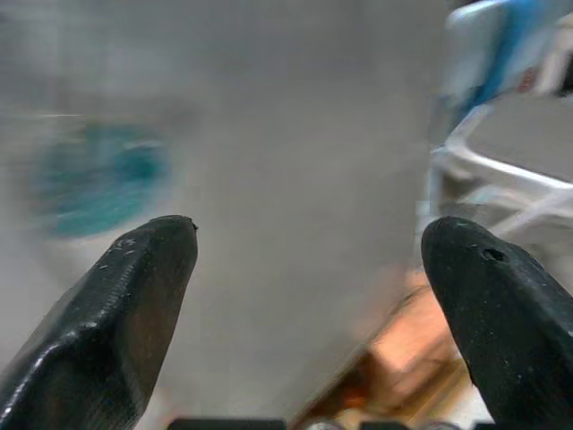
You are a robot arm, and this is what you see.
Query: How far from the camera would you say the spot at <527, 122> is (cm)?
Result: Approximately 87.1 centimeters
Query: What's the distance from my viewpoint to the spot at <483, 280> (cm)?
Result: Approximately 7.7 centimeters
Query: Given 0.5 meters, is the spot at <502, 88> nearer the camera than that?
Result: No
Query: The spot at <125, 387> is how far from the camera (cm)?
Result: Approximately 6.5 centimeters
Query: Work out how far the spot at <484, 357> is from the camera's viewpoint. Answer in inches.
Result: Approximately 3.0 inches
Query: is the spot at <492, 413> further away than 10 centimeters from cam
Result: No
